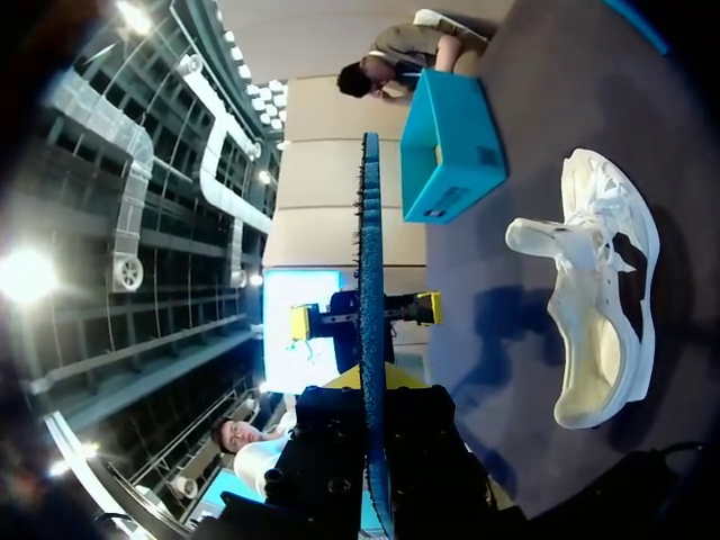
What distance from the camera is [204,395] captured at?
4037 mm

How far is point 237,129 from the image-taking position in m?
4.254

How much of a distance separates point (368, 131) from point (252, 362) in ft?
21.456

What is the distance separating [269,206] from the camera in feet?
19.391

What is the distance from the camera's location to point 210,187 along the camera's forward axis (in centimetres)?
387.4

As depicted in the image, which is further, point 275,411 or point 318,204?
point 275,411

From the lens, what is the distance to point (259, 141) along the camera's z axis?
5.142 m

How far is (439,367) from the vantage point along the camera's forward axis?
2.572ft

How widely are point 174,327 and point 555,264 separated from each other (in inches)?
233.65

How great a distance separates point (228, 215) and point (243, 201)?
496 millimetres

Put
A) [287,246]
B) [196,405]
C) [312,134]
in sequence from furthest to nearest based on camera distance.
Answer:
[196,405] > [312,134] > [287,246]

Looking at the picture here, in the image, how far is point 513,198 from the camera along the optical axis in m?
0.373

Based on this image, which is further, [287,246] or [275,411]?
[275,411]

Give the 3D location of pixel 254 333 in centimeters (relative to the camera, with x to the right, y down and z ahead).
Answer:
(-340.4, 159.5, 591.6)

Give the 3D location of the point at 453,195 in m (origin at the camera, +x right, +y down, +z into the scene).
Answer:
(0.175, -0.184, 0.492)

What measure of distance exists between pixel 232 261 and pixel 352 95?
18.340 feet

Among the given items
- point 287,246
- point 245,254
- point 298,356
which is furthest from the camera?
point 245,254

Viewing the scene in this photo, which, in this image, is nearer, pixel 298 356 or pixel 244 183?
pixel 298 356

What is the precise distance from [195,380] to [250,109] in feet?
21.924

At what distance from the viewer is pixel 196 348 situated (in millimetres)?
4278

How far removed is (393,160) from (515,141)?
7.129 ft

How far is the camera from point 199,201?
4.064 m

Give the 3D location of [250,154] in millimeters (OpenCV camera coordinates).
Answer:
(-3318, -3223, 5024)
